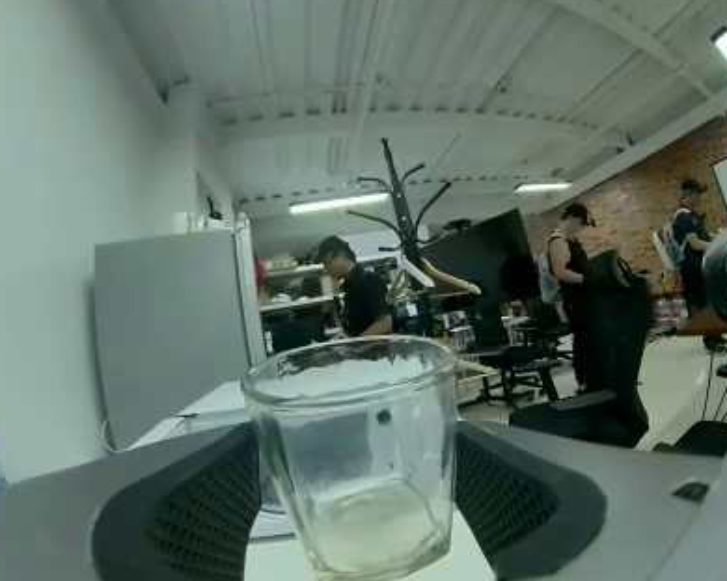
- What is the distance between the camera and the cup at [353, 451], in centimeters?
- 7 cm.
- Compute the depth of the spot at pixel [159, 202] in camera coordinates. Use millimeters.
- 1325 mm.
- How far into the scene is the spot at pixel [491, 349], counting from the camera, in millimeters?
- 2478 mm.
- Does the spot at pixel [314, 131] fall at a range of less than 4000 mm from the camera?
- Yep.
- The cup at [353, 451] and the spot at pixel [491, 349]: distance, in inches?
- 108 in.
